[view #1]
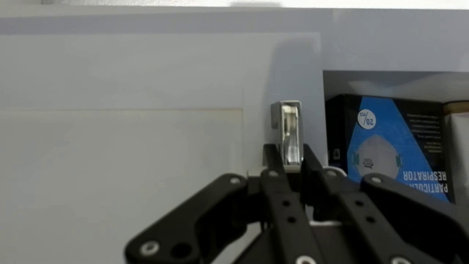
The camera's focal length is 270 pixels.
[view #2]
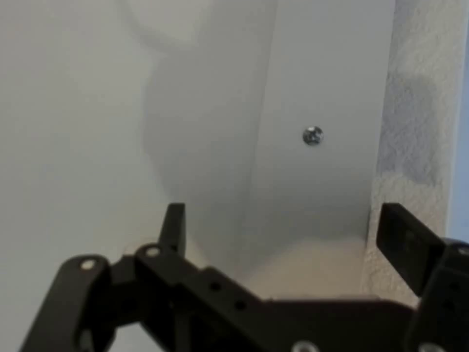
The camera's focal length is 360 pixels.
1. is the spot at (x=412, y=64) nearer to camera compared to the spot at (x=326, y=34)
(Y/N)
N
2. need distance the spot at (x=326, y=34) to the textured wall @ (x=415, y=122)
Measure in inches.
2.9
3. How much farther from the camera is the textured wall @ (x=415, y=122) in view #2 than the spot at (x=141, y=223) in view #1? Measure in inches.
1.2
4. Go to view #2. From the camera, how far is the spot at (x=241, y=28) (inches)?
8.0
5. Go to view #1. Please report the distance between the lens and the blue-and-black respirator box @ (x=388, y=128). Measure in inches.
11.9
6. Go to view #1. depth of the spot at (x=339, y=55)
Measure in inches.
8.9
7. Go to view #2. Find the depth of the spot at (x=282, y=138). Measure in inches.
7.2
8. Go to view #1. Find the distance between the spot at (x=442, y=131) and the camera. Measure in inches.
12.5
